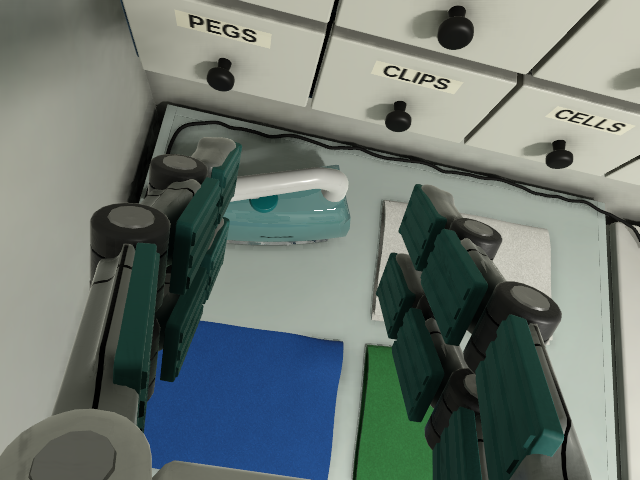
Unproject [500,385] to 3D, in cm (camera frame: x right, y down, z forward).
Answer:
(3.4, 2.8, 8.7)

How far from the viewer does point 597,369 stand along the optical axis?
75.5cm

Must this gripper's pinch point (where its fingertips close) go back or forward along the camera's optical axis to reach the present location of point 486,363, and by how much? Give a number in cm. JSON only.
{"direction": "back", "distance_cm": 4.9}

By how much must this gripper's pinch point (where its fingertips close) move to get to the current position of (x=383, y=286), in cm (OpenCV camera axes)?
(2.6, 1.4, 2.3)

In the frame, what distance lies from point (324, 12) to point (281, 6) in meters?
0.03

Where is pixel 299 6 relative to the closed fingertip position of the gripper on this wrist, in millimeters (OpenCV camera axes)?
(-12, -160, 158)

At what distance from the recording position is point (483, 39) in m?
0.31

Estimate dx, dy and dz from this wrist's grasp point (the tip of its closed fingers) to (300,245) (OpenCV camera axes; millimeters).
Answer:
(-29, 5, 575)

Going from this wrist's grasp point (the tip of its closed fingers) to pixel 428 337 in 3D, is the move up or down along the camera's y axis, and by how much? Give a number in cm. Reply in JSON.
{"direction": "down", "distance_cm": 2.4}

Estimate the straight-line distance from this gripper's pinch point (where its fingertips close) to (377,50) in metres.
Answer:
0.24

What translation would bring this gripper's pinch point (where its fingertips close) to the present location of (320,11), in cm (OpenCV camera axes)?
(0.2, -15.7, 15.9)

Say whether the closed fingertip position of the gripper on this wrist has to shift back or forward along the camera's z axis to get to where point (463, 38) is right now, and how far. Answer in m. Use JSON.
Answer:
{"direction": "forward", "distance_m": 0.135}

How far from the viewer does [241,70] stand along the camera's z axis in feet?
1.25

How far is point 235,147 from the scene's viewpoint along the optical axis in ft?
0.48

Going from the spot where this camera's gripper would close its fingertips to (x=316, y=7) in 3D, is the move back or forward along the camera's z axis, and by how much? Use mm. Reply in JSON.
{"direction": "forward", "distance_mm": 157}

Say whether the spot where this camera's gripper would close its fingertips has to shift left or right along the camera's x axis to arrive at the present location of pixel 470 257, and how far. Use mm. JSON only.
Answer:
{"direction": "right", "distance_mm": 40}

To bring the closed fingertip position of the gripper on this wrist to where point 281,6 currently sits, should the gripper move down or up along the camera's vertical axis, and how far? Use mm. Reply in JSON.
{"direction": "up", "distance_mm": 161}

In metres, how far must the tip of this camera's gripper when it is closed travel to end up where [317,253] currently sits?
0.58
